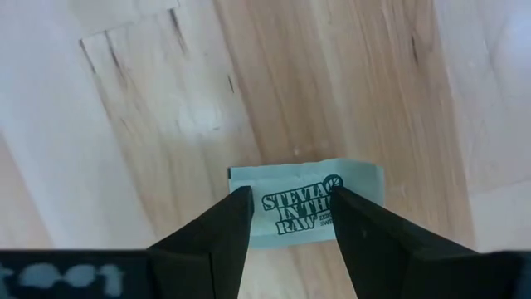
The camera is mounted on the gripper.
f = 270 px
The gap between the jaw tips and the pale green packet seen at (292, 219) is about 0.011 metres.
